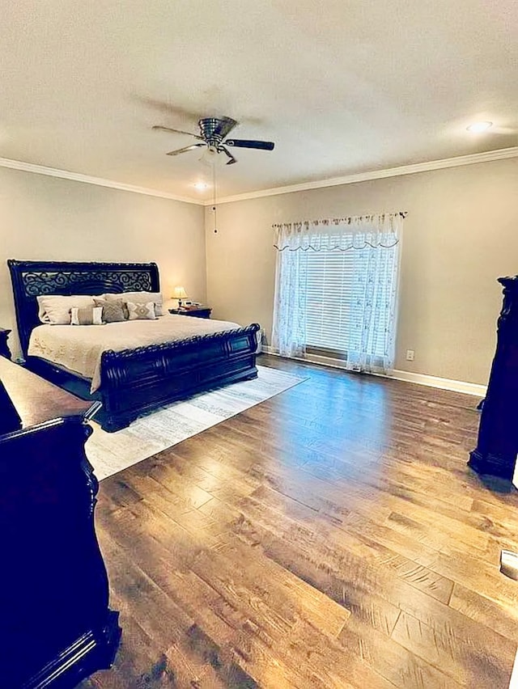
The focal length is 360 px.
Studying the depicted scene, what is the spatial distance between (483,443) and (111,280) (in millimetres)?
4968

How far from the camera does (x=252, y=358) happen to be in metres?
4.74

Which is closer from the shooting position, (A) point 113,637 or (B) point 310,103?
(A) point 113,637

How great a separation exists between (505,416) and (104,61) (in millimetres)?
3479

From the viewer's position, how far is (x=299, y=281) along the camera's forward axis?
5430 mm

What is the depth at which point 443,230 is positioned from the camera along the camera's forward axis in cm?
421

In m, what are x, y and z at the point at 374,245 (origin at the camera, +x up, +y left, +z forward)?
(1.29, -1.51, 4.67)

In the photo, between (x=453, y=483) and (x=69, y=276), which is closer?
(x=453, y=483)

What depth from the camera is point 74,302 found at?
4578mm

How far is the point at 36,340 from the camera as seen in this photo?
4207mm

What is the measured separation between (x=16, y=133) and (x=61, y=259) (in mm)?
1747

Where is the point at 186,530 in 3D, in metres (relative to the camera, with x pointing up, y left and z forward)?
(-1.06, 0.42, 2.05)

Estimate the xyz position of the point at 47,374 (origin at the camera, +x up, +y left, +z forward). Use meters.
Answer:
(-0.34, 2.46, 4.15)

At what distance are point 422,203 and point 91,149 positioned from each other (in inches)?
149

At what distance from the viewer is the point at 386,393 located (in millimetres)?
4242

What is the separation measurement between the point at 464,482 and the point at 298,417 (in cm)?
151

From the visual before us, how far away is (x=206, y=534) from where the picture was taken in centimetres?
202

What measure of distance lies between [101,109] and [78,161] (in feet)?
5.43

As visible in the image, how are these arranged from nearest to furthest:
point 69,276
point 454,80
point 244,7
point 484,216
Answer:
point 244,7 < point 454,80 < point 484,216 < point 69,276

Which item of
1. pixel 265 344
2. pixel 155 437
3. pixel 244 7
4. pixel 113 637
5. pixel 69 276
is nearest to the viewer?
pixel 113 637

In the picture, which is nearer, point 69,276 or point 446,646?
point 446,646

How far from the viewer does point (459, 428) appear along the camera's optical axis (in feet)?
11.0

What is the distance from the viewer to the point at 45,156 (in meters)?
4.01
